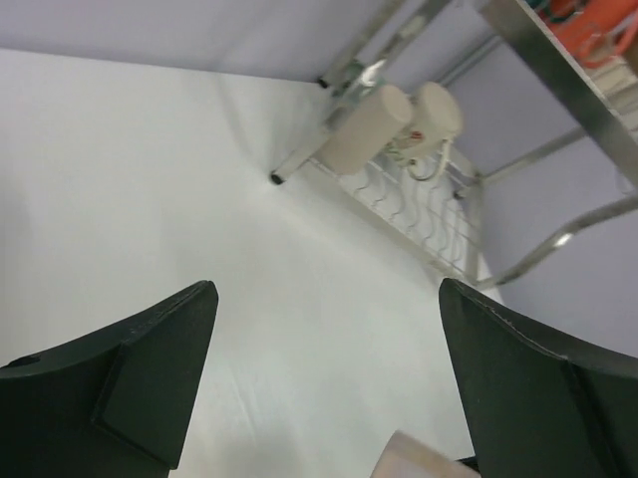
[request] between the spot at pixel x=63, y=54 and the spot at pixel x=602, y=369 which is further from camera
[reply] spot at pixel x=63, y=54
[request] Along the viewing direction, how far away is the spot at pixel x=500, y=318? [cm]
[reply] 10.0
[request] Please identify which of the spot at pixel x=257, y=25 and the spot at pixel x=311, y=433 is nearest the camera.
[reply] spot at pixel x=311, y=433
